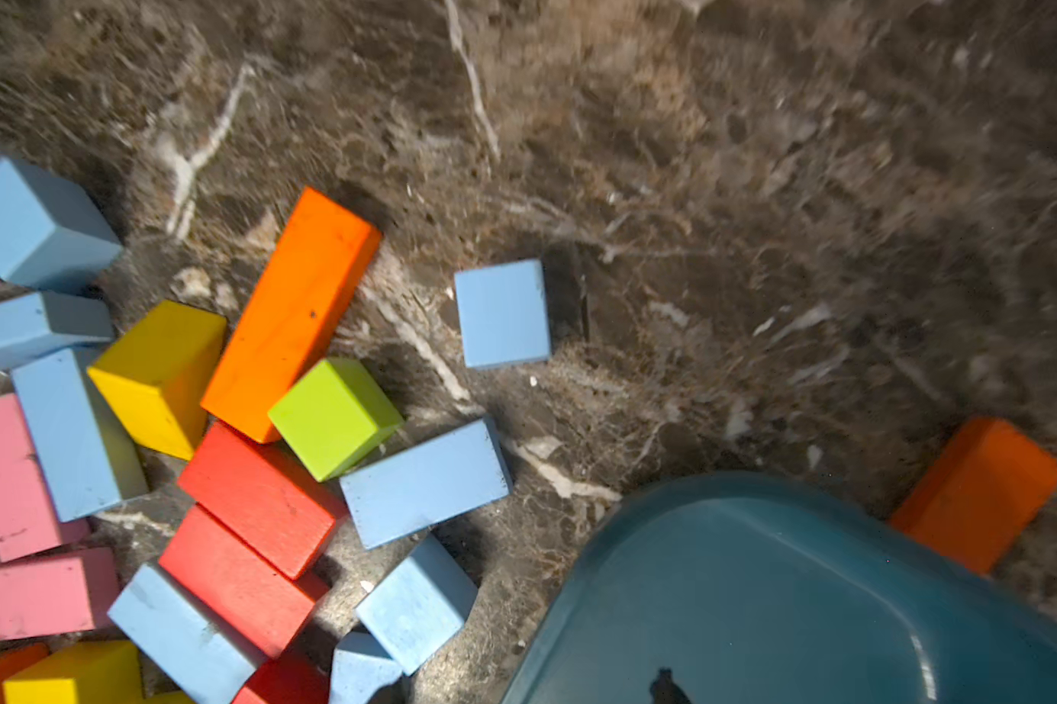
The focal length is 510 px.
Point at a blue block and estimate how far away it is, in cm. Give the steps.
Pixel: (441, 477)
Edge pixels: (351, 514), (501, 454)
Size in pixels = sqrt((501 - 351)^2 + (514 - 454)^2) = 162 px
Physical size: about 6.2 cm
Distance from the camera = focal length * physical size / size in pixels = 510 * 6.2 / 162 = 19.5 cm
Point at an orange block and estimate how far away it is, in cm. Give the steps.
Pixel: (329, 242)
Edge pixels: (236, 428), (344, 209)
Size in pixels = sqrt((344 - 236)^2 + (428 - 209)^2) = 244 px
Physical size: about 8.8 cm
Distance from the camera = focal length * physical size / size in pixels = 510 * 8.8 / 244 = 18.4 cm
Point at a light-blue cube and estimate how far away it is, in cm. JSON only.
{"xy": [39, 229], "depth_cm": 18.5}
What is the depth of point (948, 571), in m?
0.131
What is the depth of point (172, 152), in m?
0.209
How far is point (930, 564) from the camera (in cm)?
13.1
